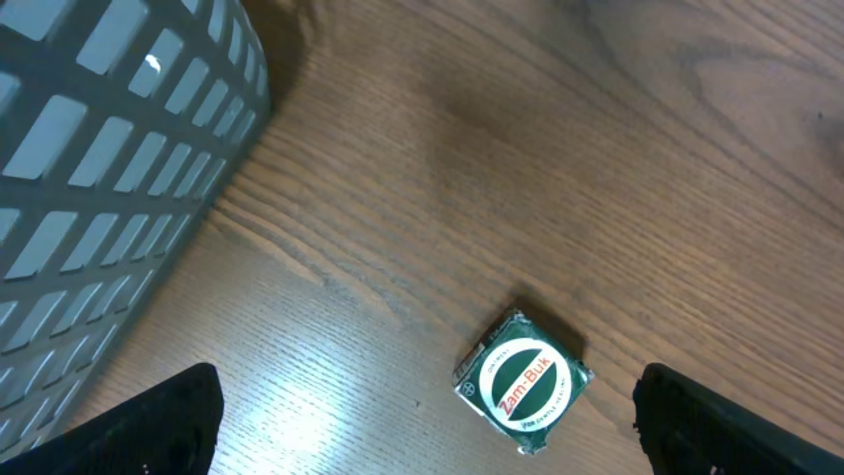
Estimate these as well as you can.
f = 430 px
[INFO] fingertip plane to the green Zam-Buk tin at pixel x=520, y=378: 0.126 meters
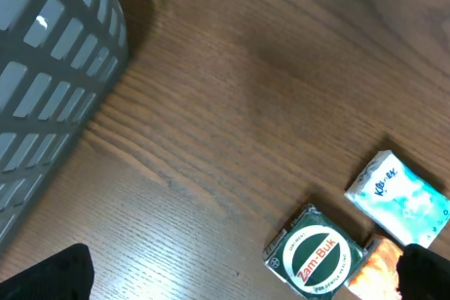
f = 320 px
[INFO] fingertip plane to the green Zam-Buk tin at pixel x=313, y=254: 0.126 meters
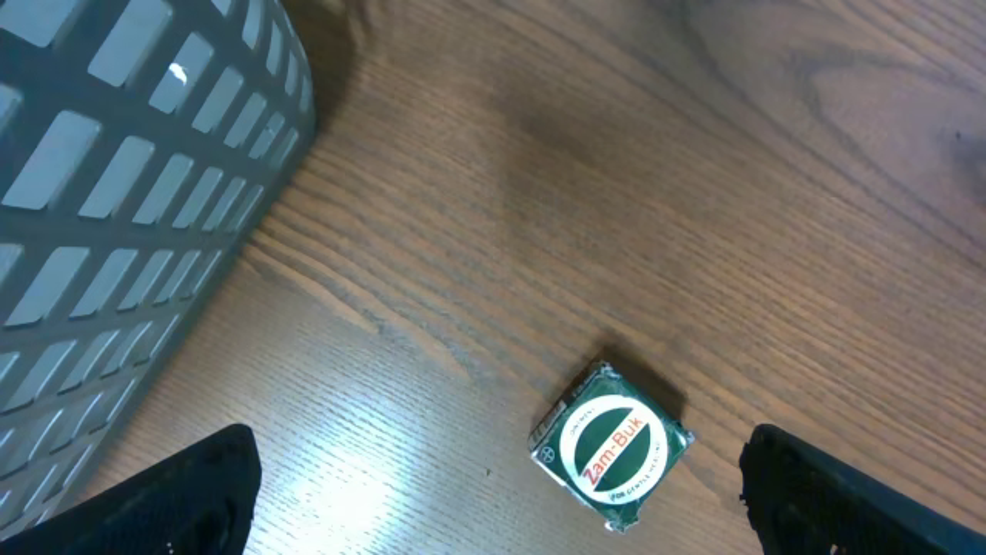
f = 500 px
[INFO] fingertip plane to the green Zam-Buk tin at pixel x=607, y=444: 0.126 meters
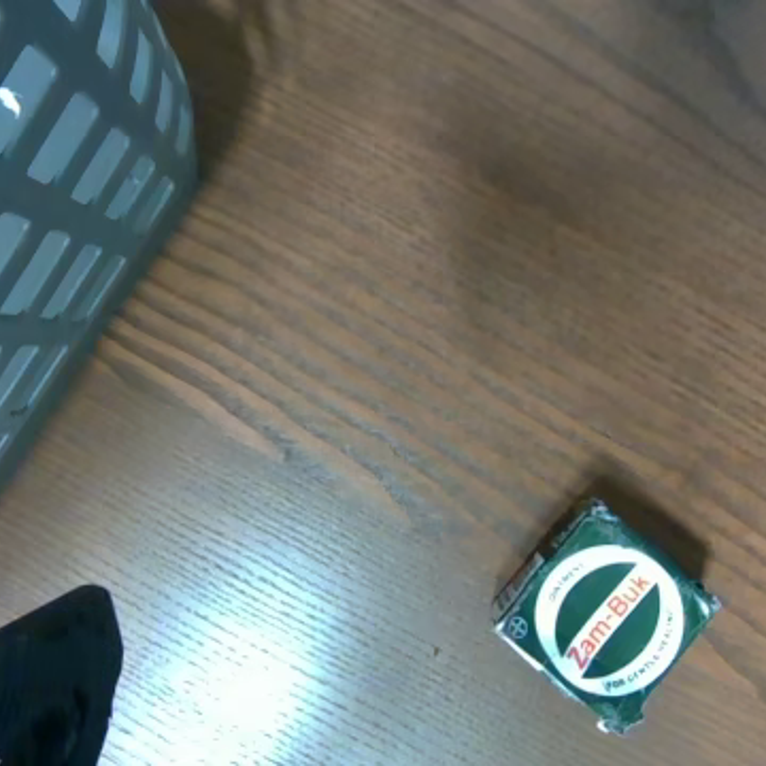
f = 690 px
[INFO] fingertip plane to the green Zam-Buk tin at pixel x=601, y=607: 0.127 meters
